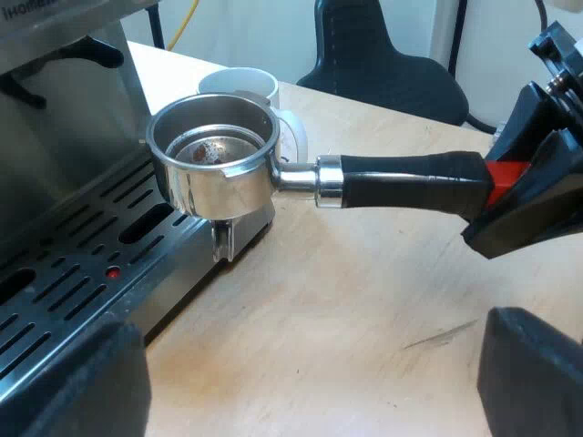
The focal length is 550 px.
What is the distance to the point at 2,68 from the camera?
26.1cm

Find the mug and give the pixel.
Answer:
(239,86)

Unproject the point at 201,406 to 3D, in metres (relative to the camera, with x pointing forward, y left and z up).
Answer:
(0.384, 0.067, -0.121)

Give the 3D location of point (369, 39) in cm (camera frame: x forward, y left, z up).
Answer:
(114.1, -14.5, 39.7)

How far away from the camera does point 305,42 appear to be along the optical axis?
1468mm

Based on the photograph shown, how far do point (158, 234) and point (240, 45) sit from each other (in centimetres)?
128.2

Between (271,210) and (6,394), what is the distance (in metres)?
0.26

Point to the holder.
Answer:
(214, 159)

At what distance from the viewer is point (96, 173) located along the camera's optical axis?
485mm

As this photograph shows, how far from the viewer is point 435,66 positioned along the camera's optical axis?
45.94 inches

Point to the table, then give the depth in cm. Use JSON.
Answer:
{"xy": [364, 309], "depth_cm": 45.0}

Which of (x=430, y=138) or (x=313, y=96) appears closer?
(x=430, y=138)

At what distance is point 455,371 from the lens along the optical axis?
0.41m

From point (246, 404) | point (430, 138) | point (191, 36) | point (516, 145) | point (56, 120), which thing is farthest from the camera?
point (191, 36)

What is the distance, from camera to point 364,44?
44.84 inches

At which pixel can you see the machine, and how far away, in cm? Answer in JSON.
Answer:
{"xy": [56, 109], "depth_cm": 43.0}

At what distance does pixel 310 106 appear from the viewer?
708 mm

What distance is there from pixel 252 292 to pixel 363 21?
0.84 metres

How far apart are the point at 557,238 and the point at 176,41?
143.7cm

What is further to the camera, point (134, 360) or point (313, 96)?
point (313, 96)

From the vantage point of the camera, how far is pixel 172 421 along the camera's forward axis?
375 millimetres

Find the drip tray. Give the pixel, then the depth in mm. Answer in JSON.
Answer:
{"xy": [82, 282], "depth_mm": 397}
